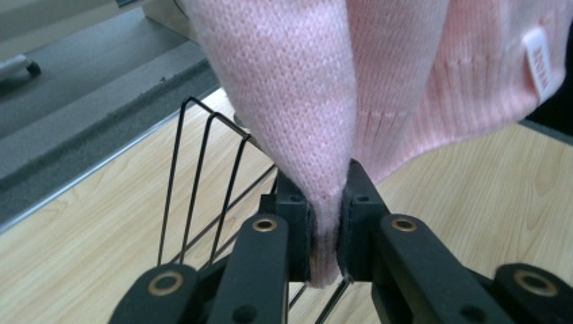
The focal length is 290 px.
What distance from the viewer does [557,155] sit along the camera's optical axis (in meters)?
0.409

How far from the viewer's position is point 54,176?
1.077 m

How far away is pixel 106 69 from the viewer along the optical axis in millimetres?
1457

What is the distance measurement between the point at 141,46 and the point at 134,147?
4.761 feet

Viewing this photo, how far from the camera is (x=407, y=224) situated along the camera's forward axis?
0.227ft

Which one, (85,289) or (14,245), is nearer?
(85,289)

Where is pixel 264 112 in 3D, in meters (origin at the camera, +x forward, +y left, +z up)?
(0.075, 0.006, 0.013)

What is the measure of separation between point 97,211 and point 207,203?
0.424ft

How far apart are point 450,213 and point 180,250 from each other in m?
0.316

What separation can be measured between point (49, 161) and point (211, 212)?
44.33 inches

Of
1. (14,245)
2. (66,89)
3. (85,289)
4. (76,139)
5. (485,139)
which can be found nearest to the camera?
(85,289)

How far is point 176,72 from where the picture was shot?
1.456 meters

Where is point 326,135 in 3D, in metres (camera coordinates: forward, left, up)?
(0.079, -0.011, 0.007)

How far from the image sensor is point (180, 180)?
376mm

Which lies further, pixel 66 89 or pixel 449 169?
pixel 66 89

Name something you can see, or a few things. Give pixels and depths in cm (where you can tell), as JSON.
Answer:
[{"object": "wire rack", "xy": [203, 182]}, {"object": "small label", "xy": [543, 60]}, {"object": "pink fabric", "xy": [327, 228], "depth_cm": 9.0}]

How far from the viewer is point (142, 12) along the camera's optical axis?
1.810 metres

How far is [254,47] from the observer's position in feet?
0.219
